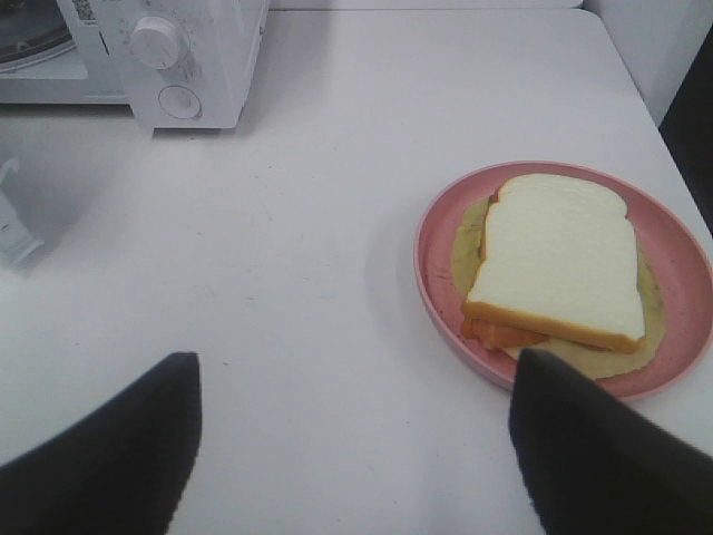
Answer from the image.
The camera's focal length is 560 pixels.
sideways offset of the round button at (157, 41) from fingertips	15cm to the left
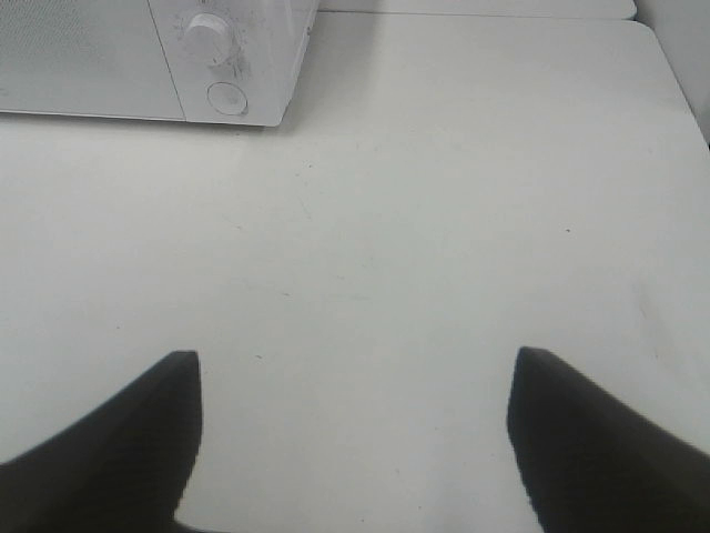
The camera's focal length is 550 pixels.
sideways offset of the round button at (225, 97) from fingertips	11cm to the left
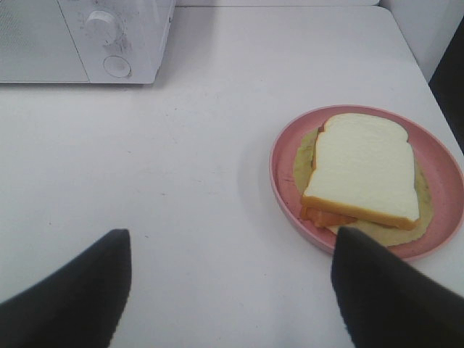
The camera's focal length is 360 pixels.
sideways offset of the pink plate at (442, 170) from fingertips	24cm to the right
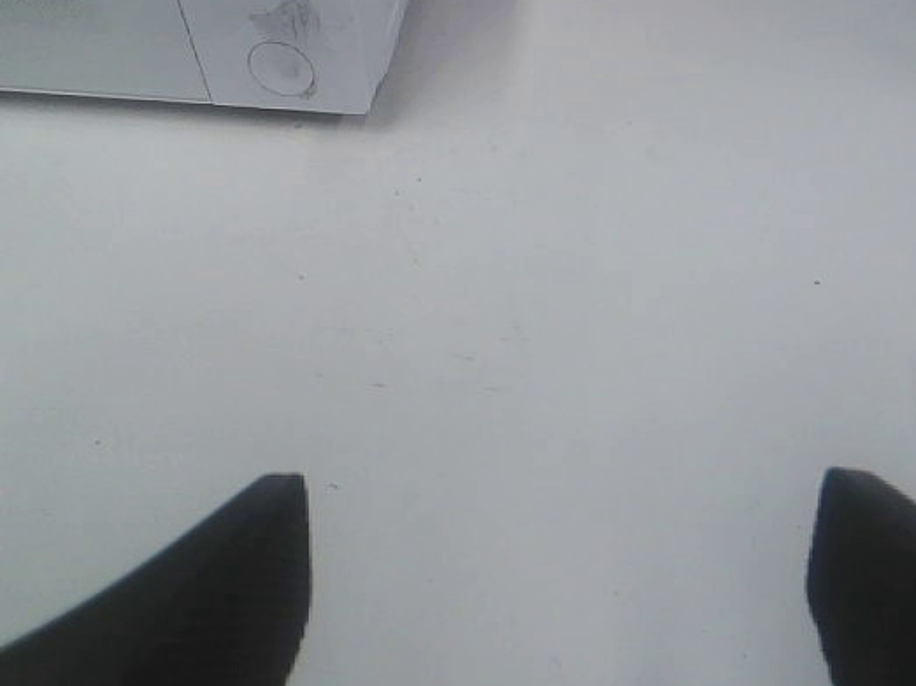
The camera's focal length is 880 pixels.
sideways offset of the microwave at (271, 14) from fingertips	15cm to the left
